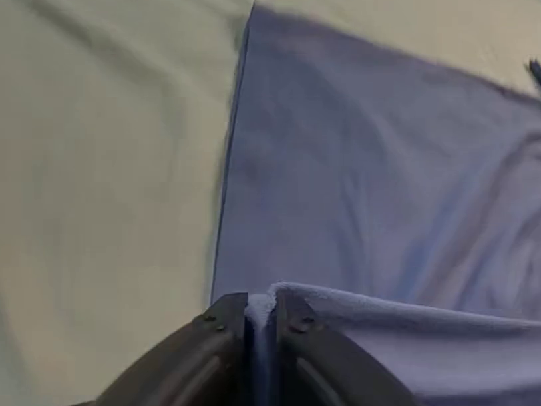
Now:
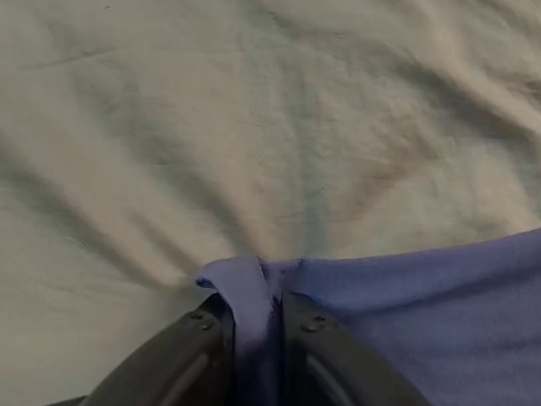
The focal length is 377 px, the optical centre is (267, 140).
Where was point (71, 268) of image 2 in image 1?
[166, 117]
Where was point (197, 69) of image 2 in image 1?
[227, 63]
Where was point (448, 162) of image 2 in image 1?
[319, 116]
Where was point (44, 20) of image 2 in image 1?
[144, 18]
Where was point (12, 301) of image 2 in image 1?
[129, 126]
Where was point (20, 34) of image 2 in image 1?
[129, 20]
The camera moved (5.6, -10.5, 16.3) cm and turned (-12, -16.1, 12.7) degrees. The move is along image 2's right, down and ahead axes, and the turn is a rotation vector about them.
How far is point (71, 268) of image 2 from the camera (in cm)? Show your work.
Same point in image 1: (166, 117)
Lens distortion: too large to triangulate
Depth by eye ≈ 10.4 cm
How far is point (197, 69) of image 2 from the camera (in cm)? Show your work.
Same point in image 1: (227, 63)
Lens distortion: small
Corrected for the turn = (227, 63) rotated by (12, 16.1, -12.7) degrees = (308, -25)
Shift in x = 308 - 197 = 111 px
Pixels from centre = 308 - 267 = 41 px
Depth = (focal length · move right - pixels from centre · move ahead) / shift = (377 · 5.6 - 41 · 16.3) / 111 = (2111.2 - 668.3) / 111 = 1442.9 / 111 = 13.0 cm
